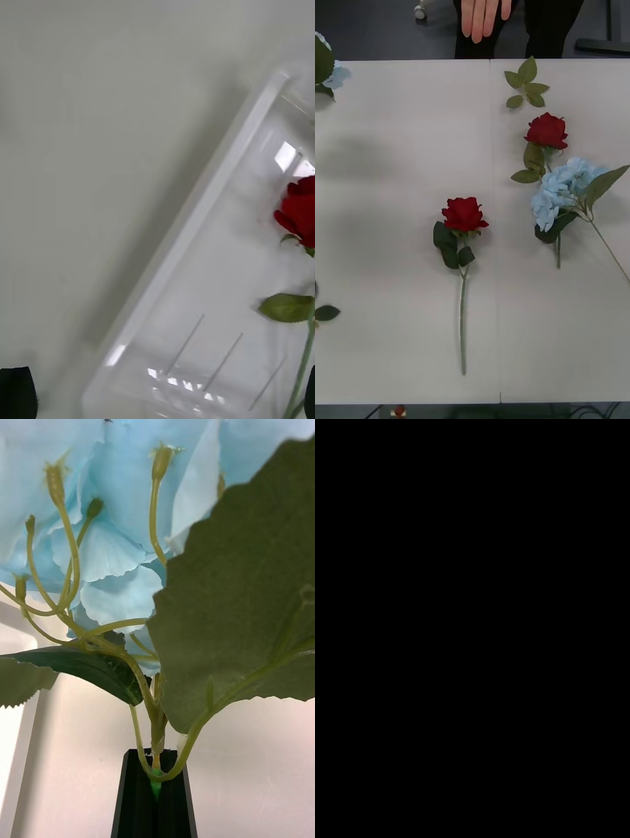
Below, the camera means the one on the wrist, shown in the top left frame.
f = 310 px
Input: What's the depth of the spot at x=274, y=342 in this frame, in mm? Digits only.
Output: 308
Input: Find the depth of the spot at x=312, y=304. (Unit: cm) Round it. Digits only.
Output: 29
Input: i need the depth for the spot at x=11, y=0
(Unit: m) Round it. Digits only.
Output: 0.25
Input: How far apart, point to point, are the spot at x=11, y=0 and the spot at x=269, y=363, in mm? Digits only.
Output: 401
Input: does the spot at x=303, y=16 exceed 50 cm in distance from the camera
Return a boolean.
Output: false
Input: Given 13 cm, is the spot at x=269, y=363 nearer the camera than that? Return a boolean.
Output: false
